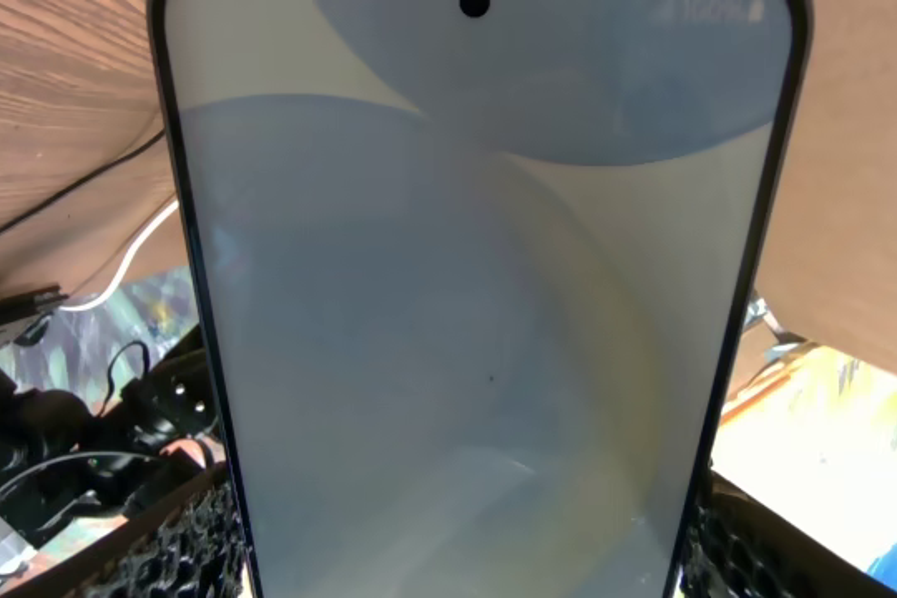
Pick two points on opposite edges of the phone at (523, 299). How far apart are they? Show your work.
Physical size ≈ 7.7 cm
Endpoints: (198, 299), (746, 299)
Apparent size = 746 - 198 = 548 px
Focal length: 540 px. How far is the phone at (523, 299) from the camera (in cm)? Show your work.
Distance = focal length * physical size / apparent size = 540 * 7.7 / 548 = 7.6 cm
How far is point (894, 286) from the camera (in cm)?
57.8
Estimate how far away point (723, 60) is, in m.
0.06
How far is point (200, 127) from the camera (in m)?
0.07
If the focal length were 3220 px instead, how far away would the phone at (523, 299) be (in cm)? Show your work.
Distance = focal length * physical size / apparent size = 3220 * 7.7 / 548 = 45.2 cm
